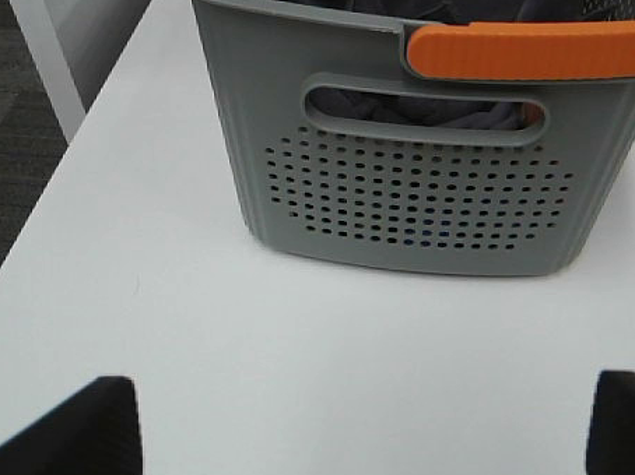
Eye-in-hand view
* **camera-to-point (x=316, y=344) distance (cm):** 41.5
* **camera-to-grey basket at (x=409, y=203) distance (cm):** 39.0
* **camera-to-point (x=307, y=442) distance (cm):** 37.5
